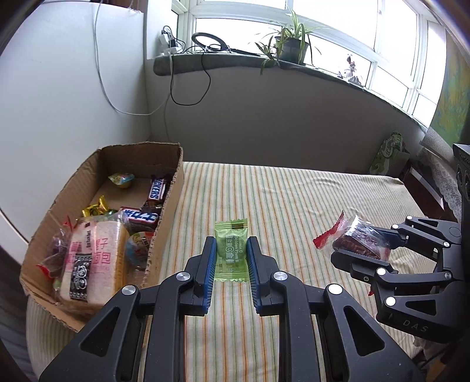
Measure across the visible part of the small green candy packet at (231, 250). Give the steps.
True span ≈ 4.0 cm
Edges: (231, 220), (231, 281)
Span in pixels = 281 - 220 = 61 px
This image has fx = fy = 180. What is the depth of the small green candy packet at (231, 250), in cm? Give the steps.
Depth = focal length · true span / span in pixels = 180 · 4.0 / 61 = 11.8 cm
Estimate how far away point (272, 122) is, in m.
0.64
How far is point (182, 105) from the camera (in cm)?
56.4
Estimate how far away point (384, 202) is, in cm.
29.3
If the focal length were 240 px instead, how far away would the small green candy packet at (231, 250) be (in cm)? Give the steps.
Depth = focal length · true span / span in pixels = 240 · 4.0 / 61 = 15.7 cm
